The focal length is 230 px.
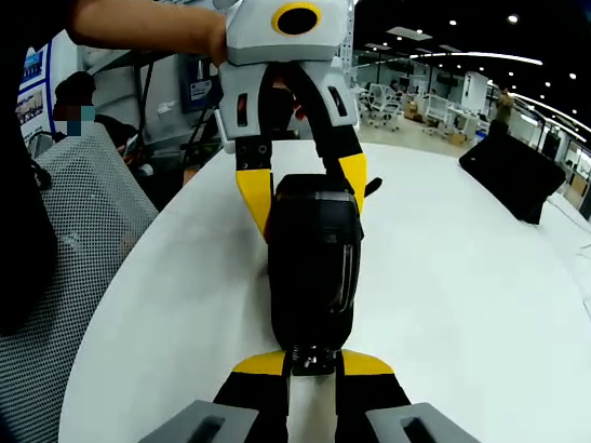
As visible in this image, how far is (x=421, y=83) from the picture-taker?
396.9cm

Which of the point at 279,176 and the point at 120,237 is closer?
the point at 120,237

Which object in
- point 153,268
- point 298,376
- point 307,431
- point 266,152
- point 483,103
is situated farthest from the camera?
point 483,103

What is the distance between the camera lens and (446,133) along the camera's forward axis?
3207 mm

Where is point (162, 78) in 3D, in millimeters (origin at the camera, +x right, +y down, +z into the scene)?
(-1521, -1628, 1882)

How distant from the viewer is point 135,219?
24.4 centimetres

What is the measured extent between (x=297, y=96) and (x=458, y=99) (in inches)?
220.03

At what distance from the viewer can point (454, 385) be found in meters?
0.094

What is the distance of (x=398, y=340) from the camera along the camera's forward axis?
0.424 feet

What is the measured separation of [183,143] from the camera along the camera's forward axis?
104.7cm

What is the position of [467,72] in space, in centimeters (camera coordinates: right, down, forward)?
(354.6, -332.7, 307.2)

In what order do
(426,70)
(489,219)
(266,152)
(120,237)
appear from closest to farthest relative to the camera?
(266,152) → (120,237) → (489,219) → (426,70)

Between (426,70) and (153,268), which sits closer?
(153,268)

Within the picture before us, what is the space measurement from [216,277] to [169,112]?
47.31 inches

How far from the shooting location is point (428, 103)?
10.945 ft

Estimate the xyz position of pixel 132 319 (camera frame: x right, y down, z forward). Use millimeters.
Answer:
(-139, 77, 143)

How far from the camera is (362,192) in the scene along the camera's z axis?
14.7 centimetres

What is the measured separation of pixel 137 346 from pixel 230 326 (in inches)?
3.17

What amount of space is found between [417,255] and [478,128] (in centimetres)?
432.5

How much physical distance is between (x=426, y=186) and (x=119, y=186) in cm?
43.5

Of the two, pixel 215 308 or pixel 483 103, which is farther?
pixel 483 103

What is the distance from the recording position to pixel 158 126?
1060mm

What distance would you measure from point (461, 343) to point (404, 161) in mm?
357
